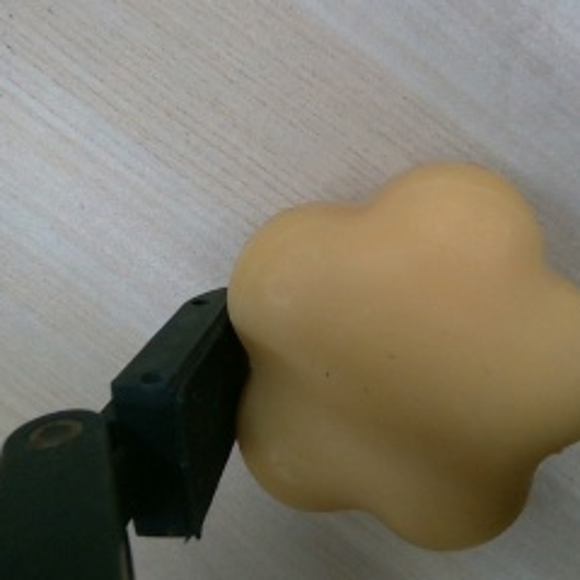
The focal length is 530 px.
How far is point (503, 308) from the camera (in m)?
0.069
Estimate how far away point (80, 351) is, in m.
0.125
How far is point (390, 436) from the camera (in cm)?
7.0
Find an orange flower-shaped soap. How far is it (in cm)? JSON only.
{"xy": [431, 349], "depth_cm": 6.7}
